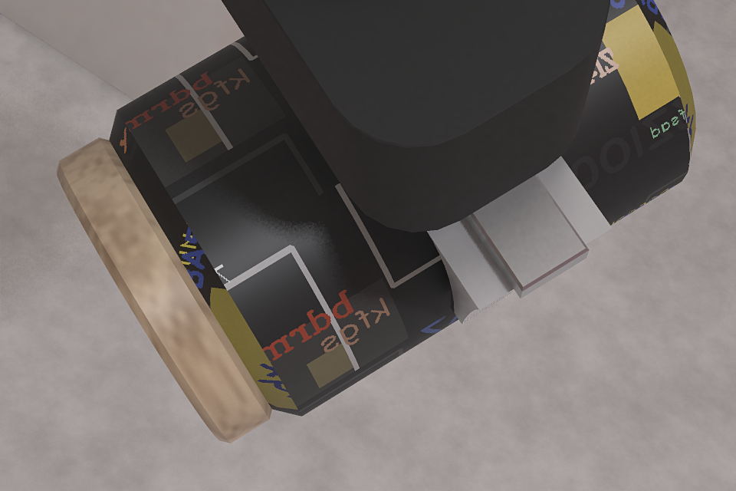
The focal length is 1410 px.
Which sits in front relative to the camera, the spot at pixel (501, 255) or the spot at pixel (343, 280)?
spot at pixel (501, 255)
Which sits in front relative to the camera, the spot at pixel (356, 17) or the spot at pixel (274, 420)?
spot at pixel (356, 17)
Which sits in front relative to the camera, the spot at pixel (280, 410) or the spot at pixel (253, 438)?
spot at pixel (280, 410)
Estimate the distance from the camera to the spot at pixel (255, 424). Report lengths in m. Number only.
0.338
what is distance between the spot at pixel (356, 17) and the spot at pixel (255, 424)
Report lengths in m. Number only.
0.151
